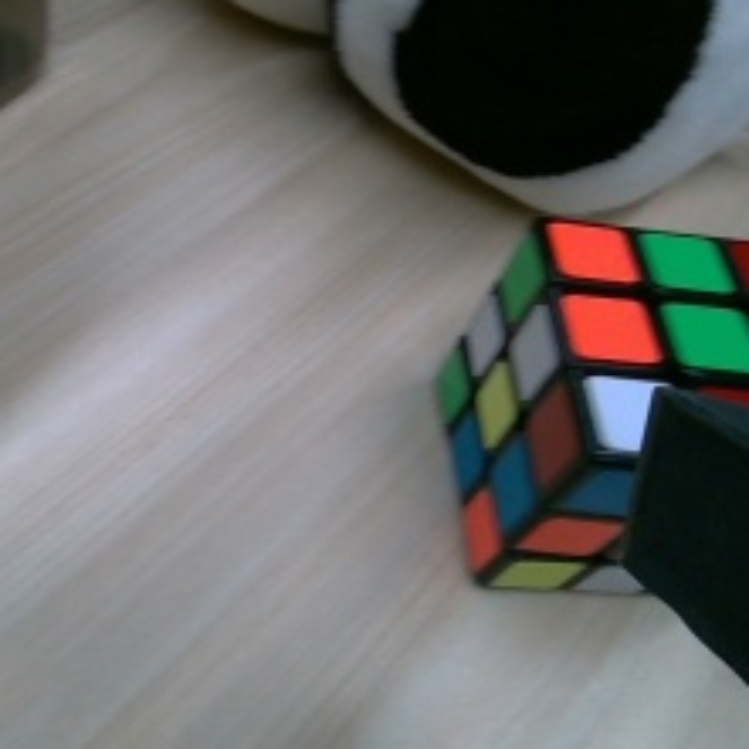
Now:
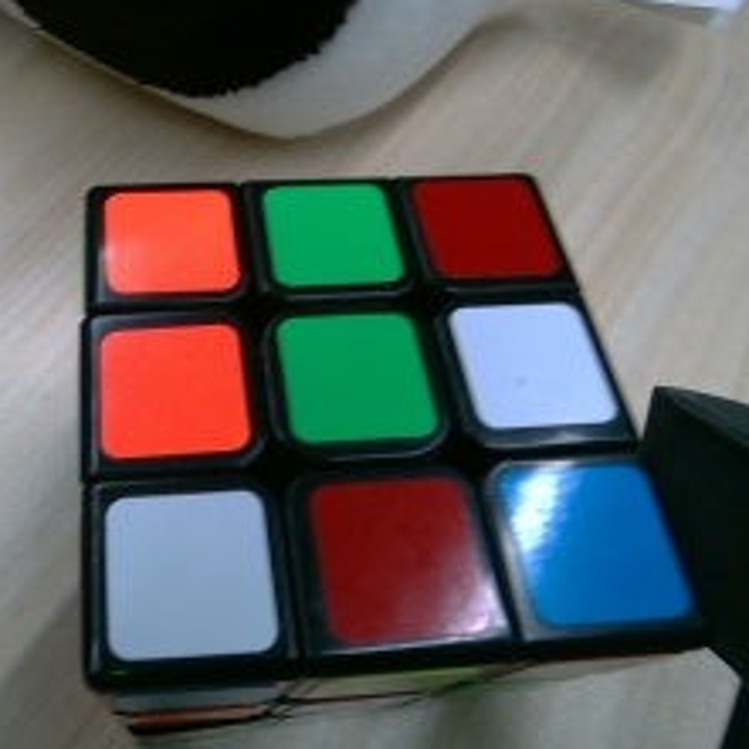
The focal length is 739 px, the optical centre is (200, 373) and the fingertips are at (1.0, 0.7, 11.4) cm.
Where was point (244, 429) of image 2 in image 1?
[657, 353]
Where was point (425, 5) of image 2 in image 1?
[695, 137]
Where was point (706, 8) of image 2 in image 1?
out of view
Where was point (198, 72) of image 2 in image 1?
[525, 160]
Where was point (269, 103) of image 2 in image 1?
[564, 188]
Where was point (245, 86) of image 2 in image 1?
[552, 174]
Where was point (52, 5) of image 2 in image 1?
[432, 104]
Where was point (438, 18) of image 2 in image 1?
[697, 148]
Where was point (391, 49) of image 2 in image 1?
[661, 163]
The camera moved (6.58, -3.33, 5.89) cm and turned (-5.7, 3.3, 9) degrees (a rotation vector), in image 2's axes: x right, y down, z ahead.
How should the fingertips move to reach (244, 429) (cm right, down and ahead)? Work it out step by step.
Match in image 1: (657, 353)
Lens distortion: small
Corrected for the turn = (657, 353) rotated by (5.7, -3.3, -9) degrees = (591, 214)
Shift in x = 591 - 244 = 347 px
Pixels from centre = 591 - 200 = 391 px
Depth = (focal length * move right - pixels from centre * move ahead) / shift = (739 * 6.58 - 391 * 5.89) / 347 = (4862.62 - 2302.99) / 347 = 2559.63 / 347 = 7.4 cm
Right of the camera = (x - centre x) * depth / focal length = (244 - 200) * 7.4 / 739 = 0.4 cm
Down from the camera = (y - centre y) * depth / focal length = (429 - 373) * 7.4 / 739 = 0.6 cm
From the fingertips = (right, down, depth) - fingertips = (0.4, 0.6, 7.4) - (1.0, 0.7, 11.4) = (-0.6, -0.1, -4.0) cm
Would closing now pinch that exact spot? maybe
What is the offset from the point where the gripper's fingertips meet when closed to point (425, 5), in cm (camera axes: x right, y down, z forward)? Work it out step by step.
Match in image 1: (695, 137)
Lens distortion: small
Corrected for the turn = (695, 137) rotated by (5.7, -3.3, -9) degrees = (607, -10)
Shift in x = 607 - 425 = 182 px
Pixels from centre = 607 - 200 = 407 px
Depth = (focal length * move right - pixels from centre * move ahead) / shift = (739 * 6.58 - 407 * 5.89) / 182 = (4862.62 - 2397.23) / 182 = 2465.39 / 182 = 13.5 cm
Right of the camera = (x - centre x) * depth / focal length = (425 - 200) * 13.5 / 739 = 4.1 cm
Down from the camera = (y - centre y) * depth / focal length = (5 - 373) * 13.5 / 739 = -6.7 cm
From the fingertips = (right, down, depth) - fingertips = (4.1, -6.7, 13.5) - (1.0, 0.7, 11.4) = (3.1, -7.4, 2.1) cm
Would closing now pinch that exact spot? no
